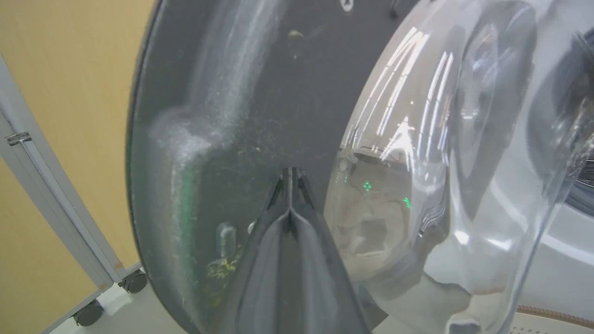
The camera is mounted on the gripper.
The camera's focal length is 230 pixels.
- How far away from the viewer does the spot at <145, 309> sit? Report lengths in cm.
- Its depth is about 61.0 centimeters.
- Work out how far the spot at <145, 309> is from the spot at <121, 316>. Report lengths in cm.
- Looks like 6.2 centimeters.
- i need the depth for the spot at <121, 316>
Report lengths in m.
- Close to 0.593 meters.
